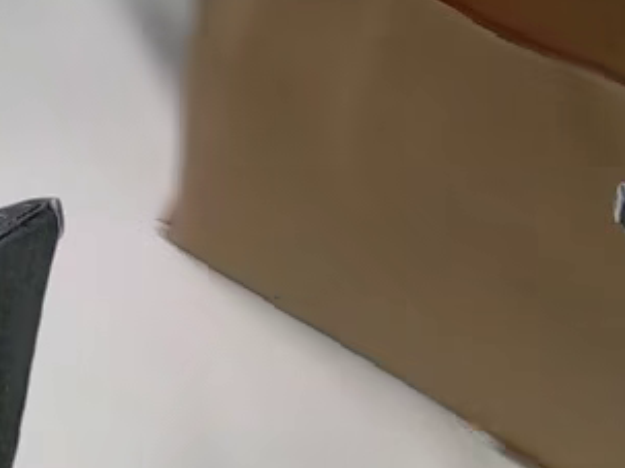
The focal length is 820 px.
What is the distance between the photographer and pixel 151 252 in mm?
309

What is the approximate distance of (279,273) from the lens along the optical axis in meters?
0.29

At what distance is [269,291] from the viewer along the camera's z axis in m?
0.30

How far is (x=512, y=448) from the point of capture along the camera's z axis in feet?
0.93

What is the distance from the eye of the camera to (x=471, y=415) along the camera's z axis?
0.28 metres

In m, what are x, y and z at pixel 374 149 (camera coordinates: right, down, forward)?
(0.017, -0.024, 0.227)

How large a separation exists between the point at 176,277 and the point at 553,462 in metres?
0.14

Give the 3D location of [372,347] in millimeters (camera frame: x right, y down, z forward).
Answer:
(20, 38, 289)

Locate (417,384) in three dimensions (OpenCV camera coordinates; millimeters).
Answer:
(35, 51, 289)

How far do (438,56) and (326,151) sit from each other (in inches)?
2.01

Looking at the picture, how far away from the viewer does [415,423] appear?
11.23 inches

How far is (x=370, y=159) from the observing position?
0.756ft

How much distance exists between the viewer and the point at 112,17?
36.7cm

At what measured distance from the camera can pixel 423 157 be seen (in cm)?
22.1
